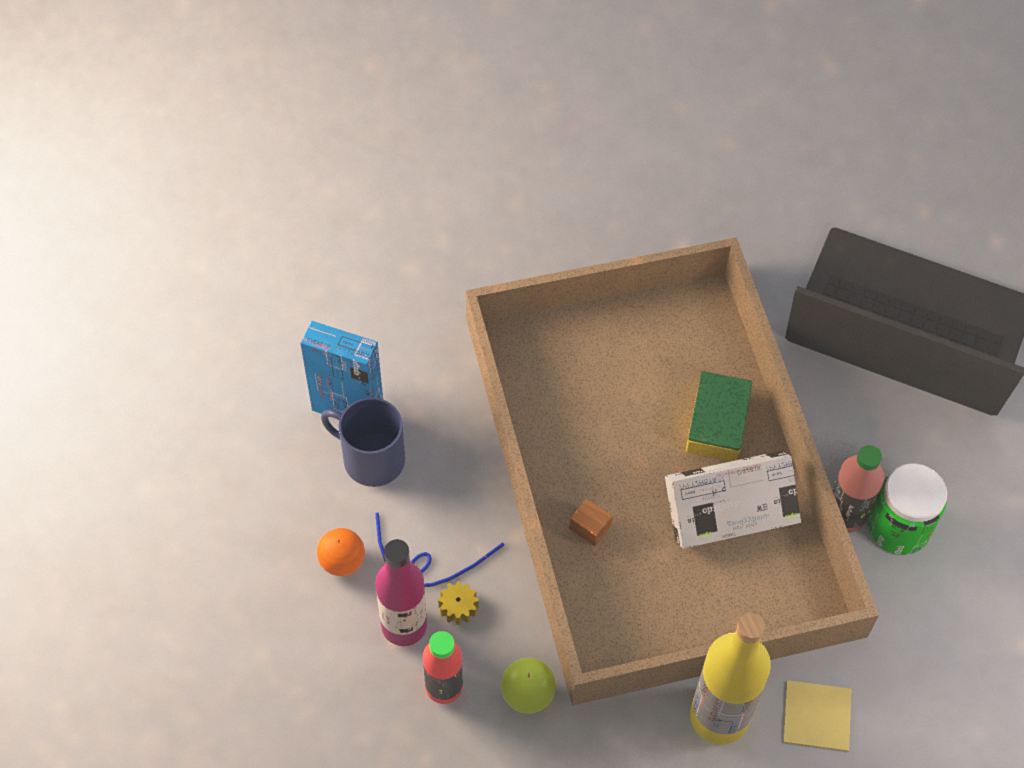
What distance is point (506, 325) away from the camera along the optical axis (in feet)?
8.170

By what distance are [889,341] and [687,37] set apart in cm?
70.7

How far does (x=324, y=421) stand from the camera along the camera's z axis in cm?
234.8

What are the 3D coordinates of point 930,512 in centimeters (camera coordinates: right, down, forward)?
(53.9, 16.5, 222.6)

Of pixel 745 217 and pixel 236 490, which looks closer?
pixel 236 490

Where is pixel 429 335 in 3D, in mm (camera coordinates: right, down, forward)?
(-118, -70, 2483)

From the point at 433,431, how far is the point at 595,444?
8.89 inches

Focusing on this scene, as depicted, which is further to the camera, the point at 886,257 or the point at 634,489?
the point at 886,257

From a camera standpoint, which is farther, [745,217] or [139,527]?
[745,217]

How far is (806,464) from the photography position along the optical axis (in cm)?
233.0

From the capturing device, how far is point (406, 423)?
241.0 centimetres

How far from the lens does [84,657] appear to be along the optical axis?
2.230 metres

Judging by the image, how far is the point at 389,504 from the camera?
234.7cm

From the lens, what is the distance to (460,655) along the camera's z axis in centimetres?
212.4

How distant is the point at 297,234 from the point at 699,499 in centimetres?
73.8

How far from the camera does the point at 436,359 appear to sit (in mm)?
2463

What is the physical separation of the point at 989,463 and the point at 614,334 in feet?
1.812
